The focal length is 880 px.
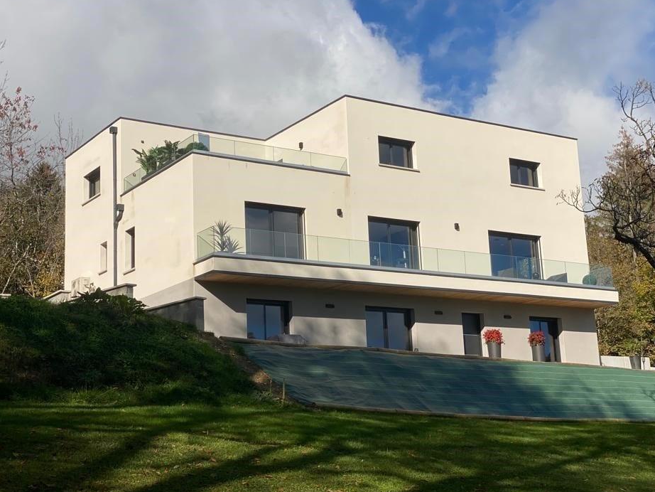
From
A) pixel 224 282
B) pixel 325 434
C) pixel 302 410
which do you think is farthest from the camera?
pixel 224 282

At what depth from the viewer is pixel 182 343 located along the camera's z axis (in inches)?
708

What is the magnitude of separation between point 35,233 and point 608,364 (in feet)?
86.8

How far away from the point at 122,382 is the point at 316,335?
39.1 feet

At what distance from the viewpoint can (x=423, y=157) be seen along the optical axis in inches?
1219

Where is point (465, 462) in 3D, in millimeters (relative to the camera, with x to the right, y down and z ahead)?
(1949, 3051, 12350)

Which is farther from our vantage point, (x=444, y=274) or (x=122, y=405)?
(x=444, y=274)

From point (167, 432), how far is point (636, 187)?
953 cm

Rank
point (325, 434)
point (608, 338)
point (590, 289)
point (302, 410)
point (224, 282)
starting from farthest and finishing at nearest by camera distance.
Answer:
point (608, 338), point (590, 289), point (224, 282), point (302, 410), point (325, 434)

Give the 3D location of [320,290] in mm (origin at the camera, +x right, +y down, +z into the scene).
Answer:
(-230, 1372, 27132)

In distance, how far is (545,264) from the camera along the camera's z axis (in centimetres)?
3100

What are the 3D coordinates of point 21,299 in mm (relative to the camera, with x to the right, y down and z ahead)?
(-5778, 1013, 16665)

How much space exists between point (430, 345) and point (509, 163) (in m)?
8.35

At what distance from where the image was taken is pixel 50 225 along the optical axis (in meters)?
42.8

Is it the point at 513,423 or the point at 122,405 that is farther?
the point at 513,423

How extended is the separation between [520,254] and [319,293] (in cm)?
938

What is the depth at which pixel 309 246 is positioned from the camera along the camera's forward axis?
86.4 feet

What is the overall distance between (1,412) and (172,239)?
15.2 meters

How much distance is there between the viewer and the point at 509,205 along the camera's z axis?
3256 centimetres

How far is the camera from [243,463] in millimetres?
10784

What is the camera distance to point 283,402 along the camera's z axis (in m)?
16.3

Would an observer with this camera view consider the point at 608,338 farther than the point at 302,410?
Yes

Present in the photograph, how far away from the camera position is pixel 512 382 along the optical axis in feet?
75.4
